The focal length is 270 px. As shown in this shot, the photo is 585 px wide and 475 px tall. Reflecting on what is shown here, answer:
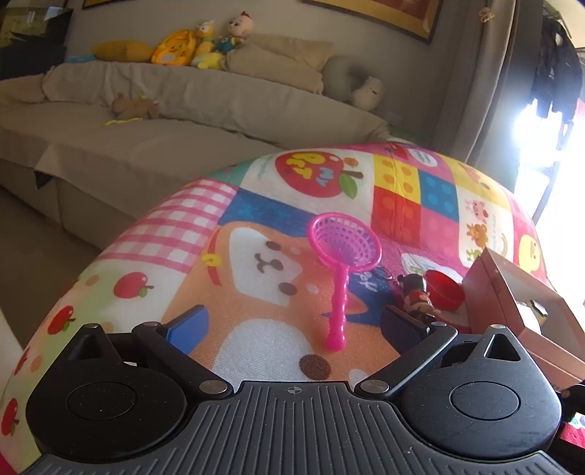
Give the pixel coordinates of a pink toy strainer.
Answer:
[344, 263]

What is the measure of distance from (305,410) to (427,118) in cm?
148.7

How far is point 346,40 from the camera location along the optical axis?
1.097 metres

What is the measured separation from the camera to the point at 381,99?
1.193m

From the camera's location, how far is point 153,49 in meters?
1.173

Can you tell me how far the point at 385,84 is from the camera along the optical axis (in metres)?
1.164

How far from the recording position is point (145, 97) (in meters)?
1.121

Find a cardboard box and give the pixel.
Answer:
(523, 311)

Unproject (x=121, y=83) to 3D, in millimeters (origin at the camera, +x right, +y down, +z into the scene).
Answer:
(-947, -868, 1103)

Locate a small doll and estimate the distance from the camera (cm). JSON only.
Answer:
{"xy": [415, 296], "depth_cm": 24.4}

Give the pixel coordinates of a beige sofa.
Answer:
[146, 121]

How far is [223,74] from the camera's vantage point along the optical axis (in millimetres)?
1069

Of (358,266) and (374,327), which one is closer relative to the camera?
(374,327)

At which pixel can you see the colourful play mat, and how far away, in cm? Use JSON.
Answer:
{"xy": [256, 205], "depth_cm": 35.7}

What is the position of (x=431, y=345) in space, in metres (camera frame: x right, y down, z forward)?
(0.046, 0.035, 0.078)

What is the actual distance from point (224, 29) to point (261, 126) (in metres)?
0.703

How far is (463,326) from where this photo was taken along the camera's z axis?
26.1cm

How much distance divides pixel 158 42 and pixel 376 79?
129.3 centimetres

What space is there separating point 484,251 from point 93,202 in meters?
1.008

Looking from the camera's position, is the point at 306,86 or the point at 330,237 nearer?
the point at 330,237

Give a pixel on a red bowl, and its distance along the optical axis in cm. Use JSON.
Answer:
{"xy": [444, 292], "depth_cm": 29.0}

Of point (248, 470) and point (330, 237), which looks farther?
point (330, 237)

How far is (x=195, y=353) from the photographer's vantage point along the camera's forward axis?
0.492 ft
